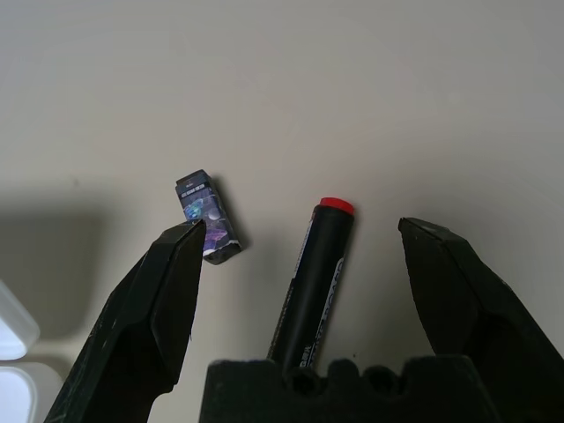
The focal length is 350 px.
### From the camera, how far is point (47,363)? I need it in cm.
15.5

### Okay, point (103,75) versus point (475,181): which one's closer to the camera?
point (475,181)

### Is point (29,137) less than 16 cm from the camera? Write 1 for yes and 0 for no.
0

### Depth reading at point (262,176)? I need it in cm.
17.0

